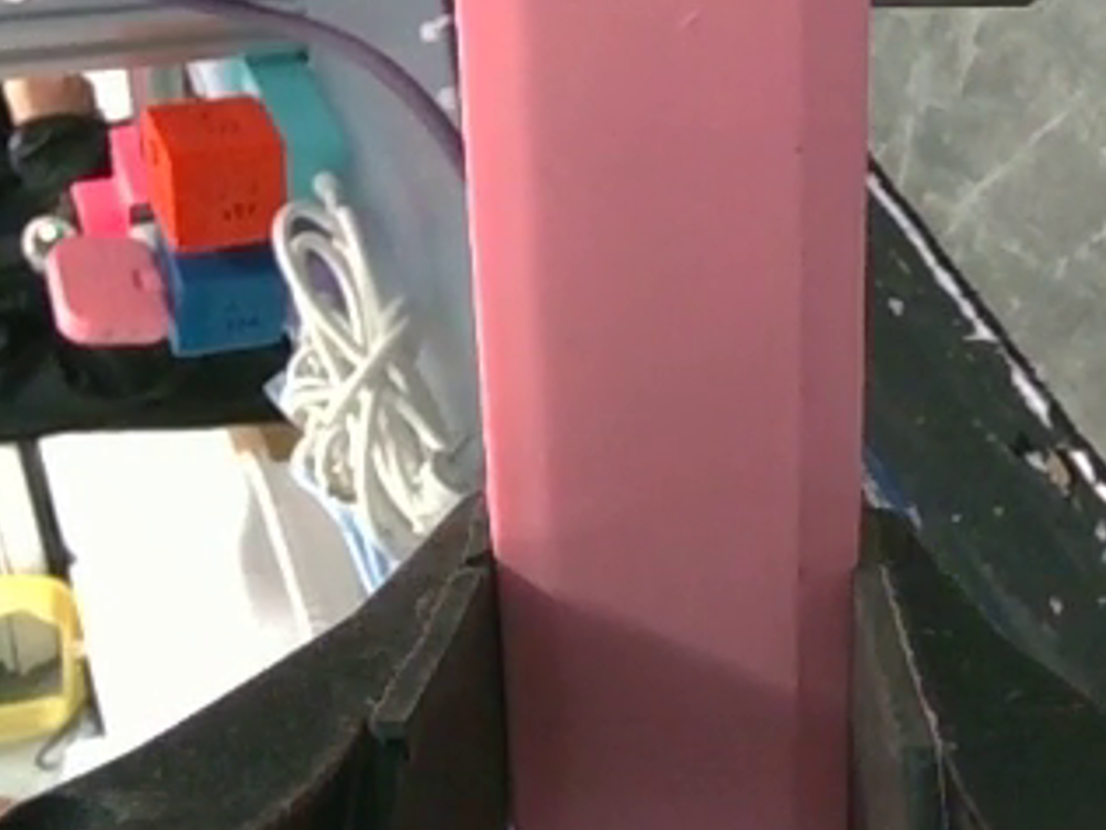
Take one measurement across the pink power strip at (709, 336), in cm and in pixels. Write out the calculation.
Physical span ≈ 2.9 cm
Edges: (481, 336), (862, 336)
Apparent span = 862 - 481 = 381 px
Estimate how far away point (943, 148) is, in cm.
32.5
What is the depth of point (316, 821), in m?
0.076
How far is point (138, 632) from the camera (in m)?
2.478
